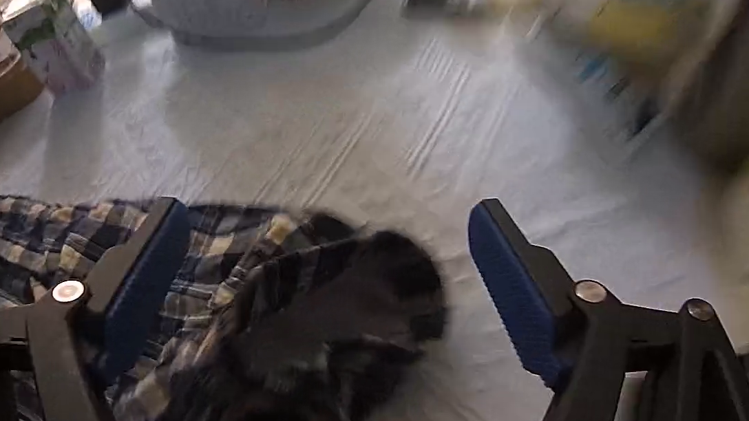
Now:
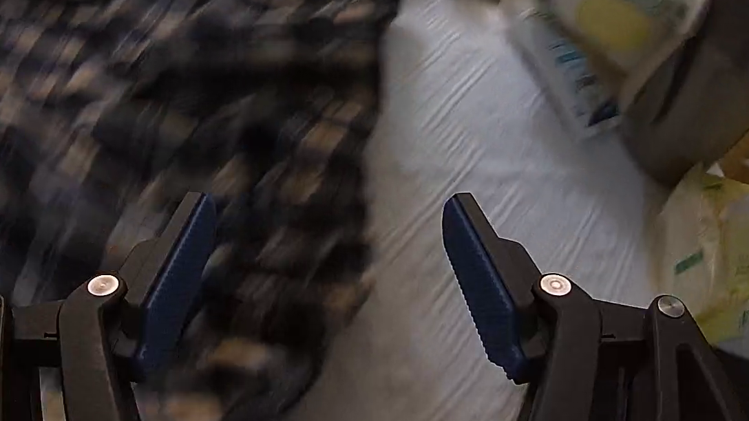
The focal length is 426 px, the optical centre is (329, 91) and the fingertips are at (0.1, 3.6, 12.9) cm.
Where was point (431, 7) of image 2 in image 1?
[430, 50]
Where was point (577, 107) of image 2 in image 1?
[615, 122]
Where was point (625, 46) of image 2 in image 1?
[654, 45]
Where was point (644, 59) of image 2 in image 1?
[677, 57]
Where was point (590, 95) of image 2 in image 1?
[625, 102]
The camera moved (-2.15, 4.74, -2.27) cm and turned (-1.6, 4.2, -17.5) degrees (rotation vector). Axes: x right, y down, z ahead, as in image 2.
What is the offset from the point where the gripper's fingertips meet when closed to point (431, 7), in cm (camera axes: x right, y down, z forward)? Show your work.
Same point in image 1: (430, 50)
Lens distortion: small
Corrected for the turn = (430, 50) rotated by (1.6, -4.2, 17.5) degrees = (407, 66)
Parallax in y = 66 - 7 = 59 px
Pixels from centre = 66 - 91 = -25 px
Depth = (focal length × move down - pixels from centre × move ahead) / parallax = (426 × 4.74 - (-25) × (-2.27)) / 59 = (2019.24 - 56.75) / 59 = 1962.49 / 59 = 33.3 cm
Right of the camera ≈ 8.3 cm
Down from the camera ≈ -6.8 cm
From the fingertips = (right, down, depth) - fingertips = (8.3, -6.8, 33.3) - (0.1, 3.6, 12.9) = (8.2, -10.4, 20.4) cm
Between the fingers? no
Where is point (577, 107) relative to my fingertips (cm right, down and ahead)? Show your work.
Same point in image 1: (615, 122)
Lens distortion: too large to triangulate
Depth ≈ 23.5 cm
Right of the camera ≈ 15.6 cm
Down from the camera ≈ 1.0 cm
From the fingertips = (right, down, depth) - fingertips = (15.6, 1.0, 23.5) - (0.1, 3.6, 12.9) = (15.5, -2.6, 10.6) cm
Between the fingers? no
